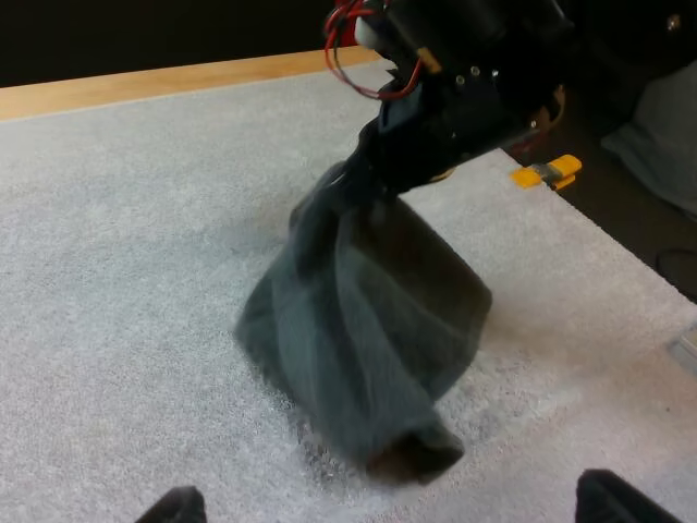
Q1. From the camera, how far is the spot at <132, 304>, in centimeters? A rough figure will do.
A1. Roughly 52 cm

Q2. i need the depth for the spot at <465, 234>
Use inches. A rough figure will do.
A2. Roughly 25 in

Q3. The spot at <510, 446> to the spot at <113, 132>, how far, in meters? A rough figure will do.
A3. Roughly 0.47 m

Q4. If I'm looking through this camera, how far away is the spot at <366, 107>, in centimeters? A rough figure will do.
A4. Roughly 85 cm

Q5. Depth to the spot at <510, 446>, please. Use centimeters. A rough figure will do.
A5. Roughly 49 cm

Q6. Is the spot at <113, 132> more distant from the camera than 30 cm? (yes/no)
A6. Yes

